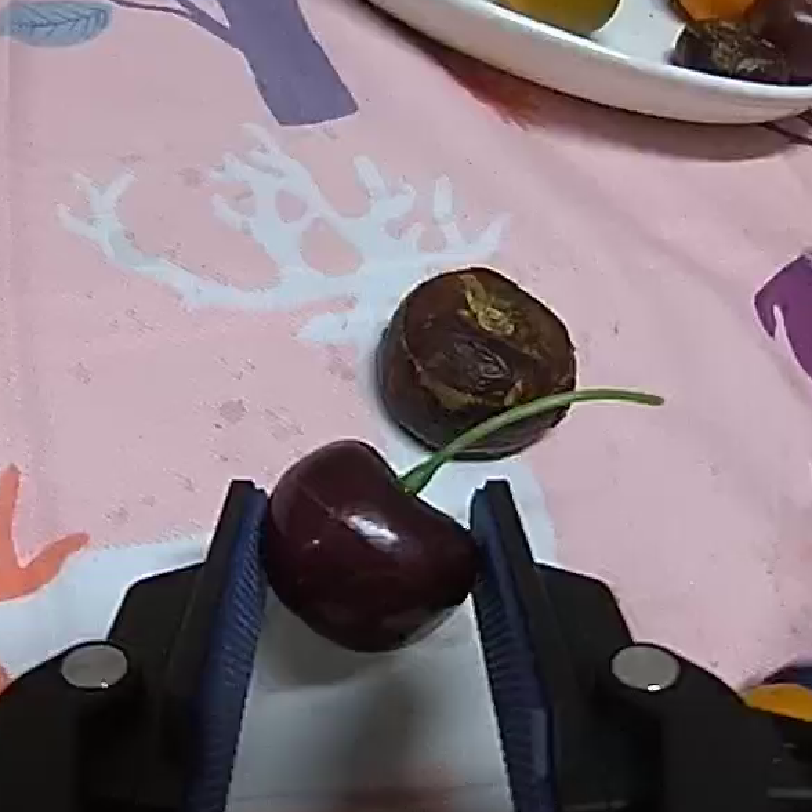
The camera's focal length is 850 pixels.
### To slide the long green stem seen at (533, 410) away from the centre of the photo, which side of it should you push on, right or left?
Left

### Moving the long green stem seen at (533, 410) the greatest distance sideways to touch a side border, which border, left or right, would it touch?
Left

